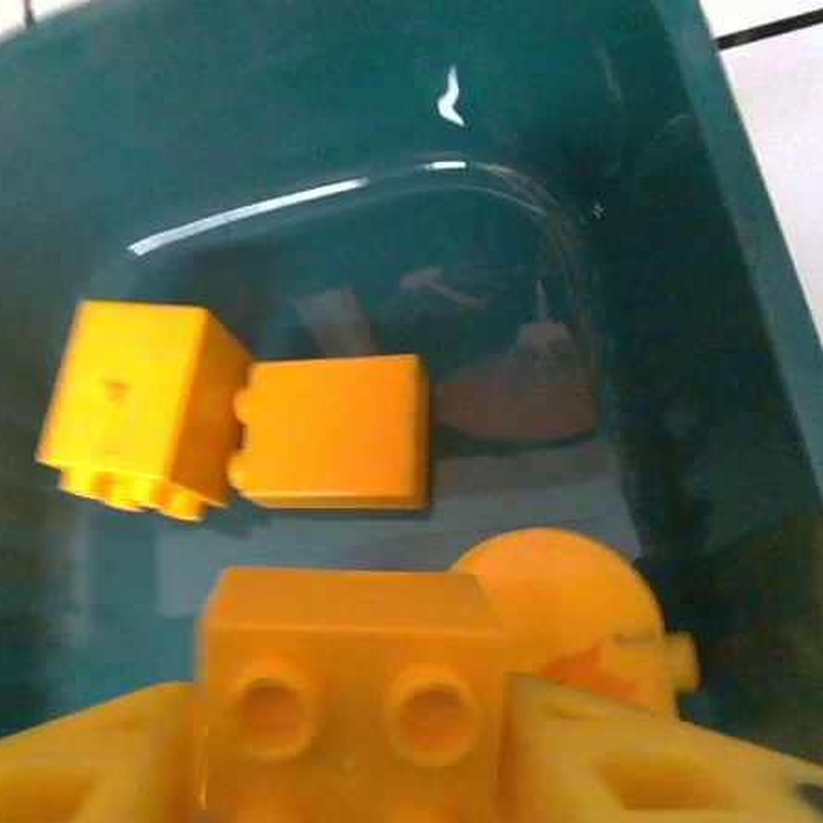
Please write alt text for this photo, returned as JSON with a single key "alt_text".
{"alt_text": "Yellow gripper fingers holding an orange toy brick over a teal bin with more orange pieces inside"}
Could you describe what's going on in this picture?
A gripper with yellow fingers is holding an orange toy brick with round studs above a dark teal plastic bin. Inside the bin are two more yellow-orange bricks and a rounded orange piece with a reddish mark on it. A pale surface with dark lines shows beyond the rim.
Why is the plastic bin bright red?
It isn't red; it's dark teal green.
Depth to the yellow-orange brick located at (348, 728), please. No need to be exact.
The depth is 8 cm.
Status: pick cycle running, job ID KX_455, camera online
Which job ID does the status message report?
The status message reports job ID KX_455.
